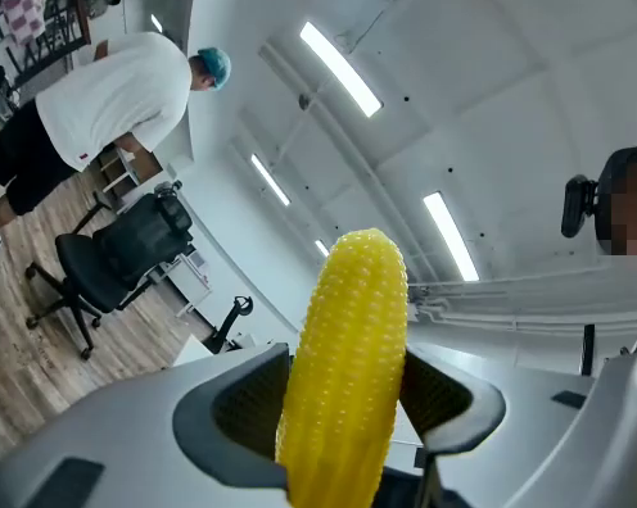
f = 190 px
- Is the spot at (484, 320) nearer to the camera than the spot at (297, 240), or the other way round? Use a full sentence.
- Of the spot at (297, 240) and the spot at (484, 320), the one in front from the camera's view is the spot at (484, 320).
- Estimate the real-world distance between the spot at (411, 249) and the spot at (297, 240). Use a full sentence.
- From the spot at (411, 249) to the spot at (297, 240) it is 309 cm.
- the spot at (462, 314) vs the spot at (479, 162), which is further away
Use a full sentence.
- Between the spot at (479, 162) and the spot at (462, 314), the one that lies farther from the camera is the spot at (462, 314).
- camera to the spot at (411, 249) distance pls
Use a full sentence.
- The spot at (411, 249) has a depth from the camera of 320 cm.
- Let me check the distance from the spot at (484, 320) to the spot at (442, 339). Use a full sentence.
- The spot at (484, 320) and the spot at (442, 339) sit about 103 cm from each other.
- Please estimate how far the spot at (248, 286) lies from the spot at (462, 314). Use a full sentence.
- The straight-line distance between the spot at (248, 286) and the spot at (462, 314) is 444 cm.
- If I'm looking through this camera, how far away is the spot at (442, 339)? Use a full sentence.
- The distance from the camera to the spot at (442, 339) comes out to 280 cm.
